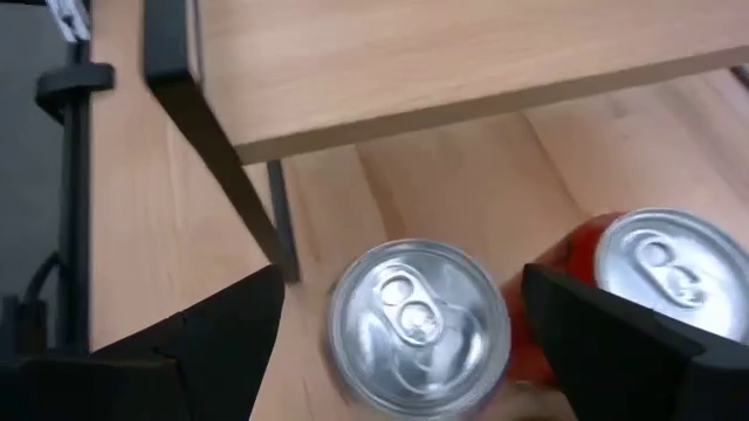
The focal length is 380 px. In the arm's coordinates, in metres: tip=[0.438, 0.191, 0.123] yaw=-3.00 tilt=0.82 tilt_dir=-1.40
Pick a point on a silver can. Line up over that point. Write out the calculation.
Silver can: at (419, 321)
Going straight down, the gripper lands at: (404, 290)
Gap right in the image ≈ 0.005 m
Gap up in the image ≈ -0.009 m
Image right, in the arm's axes = (cos(yaw), sin(yaw)) = (cos(-3.00), sin(-3.00)) = (-0.990, -0.141)
Image up, in the arm's axes = (-sin(yaw), cos(yaw)) = (0.141, -0.990)
Move = gap right × image right + gap up × image up = 0.005 × (-0.990, -0.141) + (-0.009) × (0.141, -0.990) = (-0.006, 0.008) m
New position = tip + move = (0.438, 0.191) + (-0.006, 0.008) = (0.432, 0.199) m
Length of the move = √((-0.006)² + 0.008²) = 0.010 m
Lined up before moving (within 0.02 m)? 0.010 < 0.02, so yes
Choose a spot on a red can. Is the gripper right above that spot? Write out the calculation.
Red can: at (570, 256)
Going straight down, the gripper lands at: (404, 290)
Gap right in the image ≈ 0.062 m
Gap up in the image ≈ 0.015 m
Image right, in the arm's axes = (cos(yaw), sin(yaw)) = (cos(-3.00), sin(-3.00)) = (-0.990, -0.141)
Image up, in the arm's axes = (-sin(yaw), cos(yaw)) = (0.141, -0.990)
Move = gap right × image right + gap up × image up = 0.062 × (-0.990, -0.141) + 0.015 × (0.141, -0.990) = (-0.059, -0.024) m
New position = tip + move = (0.438, 0.191) + (-0.059, -0.024) = (0.379, 0.167) m
Length of the move = √((-0.059)² + (-0.024)²) = 0.064 m
Lined up (within 0.02 m)? 0.064 ≥ 0.02, so no
